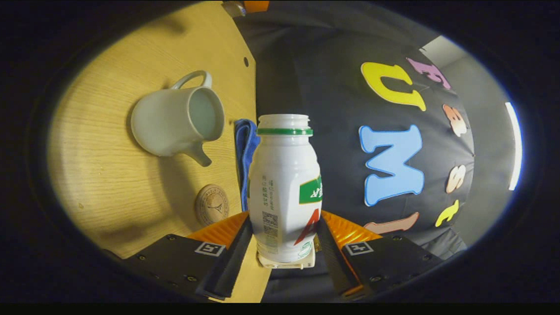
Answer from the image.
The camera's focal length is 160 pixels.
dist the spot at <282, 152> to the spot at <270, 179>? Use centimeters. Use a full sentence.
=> The distance from the spot at <282, 152> to the spot at <270, 179> is 2.0 cm.
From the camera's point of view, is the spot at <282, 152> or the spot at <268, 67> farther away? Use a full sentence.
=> In terms of distance to the camera, between the spot at <268, 67> and the spot at <282, 152> the larger belongs to the spot at <268, 67>.
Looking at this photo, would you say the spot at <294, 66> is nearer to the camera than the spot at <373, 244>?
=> No.
